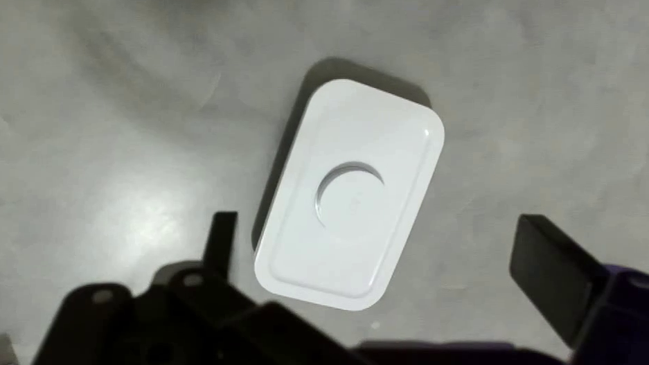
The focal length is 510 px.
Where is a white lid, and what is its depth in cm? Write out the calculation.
Location: (366, 147)
Endpoints: (310, 301), (386, 92)
Span in the image = sqrt((386 - 310)**2 + (301 - 92)**2) = 222 px
Actual span ~ 16.0 cm
Depth = focal length * actual span / span in the image = 510 * 16.0 / 222 = 36.8 cm
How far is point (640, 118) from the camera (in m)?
0.43
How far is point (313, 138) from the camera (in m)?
0.35
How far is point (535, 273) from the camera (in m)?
0.15
